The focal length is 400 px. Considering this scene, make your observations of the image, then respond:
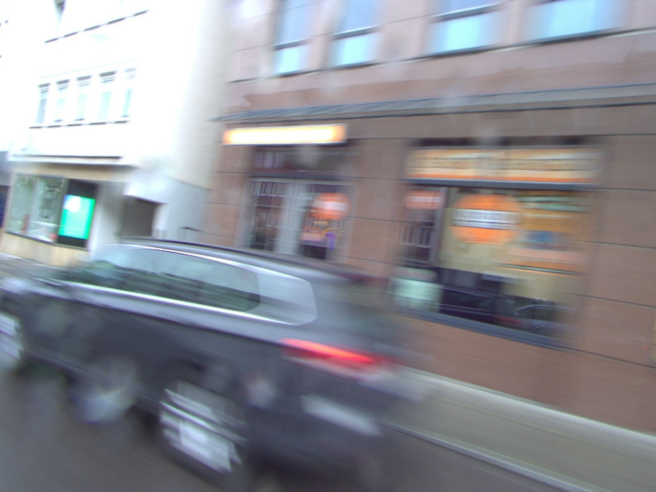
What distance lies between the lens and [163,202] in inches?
450

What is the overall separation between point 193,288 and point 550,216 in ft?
15.4

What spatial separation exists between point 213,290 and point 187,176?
993 centimetres

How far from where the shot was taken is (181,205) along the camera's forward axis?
11.9 meters

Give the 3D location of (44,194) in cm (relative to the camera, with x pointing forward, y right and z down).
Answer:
(1387, -935, -161)

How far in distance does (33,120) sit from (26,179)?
2.03 m

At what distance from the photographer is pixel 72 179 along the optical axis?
12.5 m

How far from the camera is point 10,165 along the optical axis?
49.8ft

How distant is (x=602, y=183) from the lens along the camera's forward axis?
494cm

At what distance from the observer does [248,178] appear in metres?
8.61

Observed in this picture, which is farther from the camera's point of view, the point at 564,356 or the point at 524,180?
the point at 524,180

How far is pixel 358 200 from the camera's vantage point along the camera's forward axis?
6.93 m

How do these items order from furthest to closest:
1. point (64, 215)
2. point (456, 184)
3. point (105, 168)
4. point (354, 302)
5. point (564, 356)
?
point (64, 215)
point (105, 168)
point (456, 184)
point (564, 356)
point (354, 302)

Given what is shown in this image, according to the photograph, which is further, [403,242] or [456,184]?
[403,242]

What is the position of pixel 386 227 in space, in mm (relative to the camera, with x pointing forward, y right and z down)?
(6518, 957, -290)

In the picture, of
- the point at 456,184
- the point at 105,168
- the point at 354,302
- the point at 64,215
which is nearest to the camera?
the point at 354,302

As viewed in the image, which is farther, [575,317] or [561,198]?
[561,198]

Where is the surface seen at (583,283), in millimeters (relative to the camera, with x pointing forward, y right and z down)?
(4947, 3216, 454)

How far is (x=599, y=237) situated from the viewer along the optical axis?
4888mm

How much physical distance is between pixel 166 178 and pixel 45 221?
18.5 ft

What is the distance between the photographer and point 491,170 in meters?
5.88

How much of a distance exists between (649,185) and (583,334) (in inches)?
73.9

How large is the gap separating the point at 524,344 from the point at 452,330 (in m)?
0.99
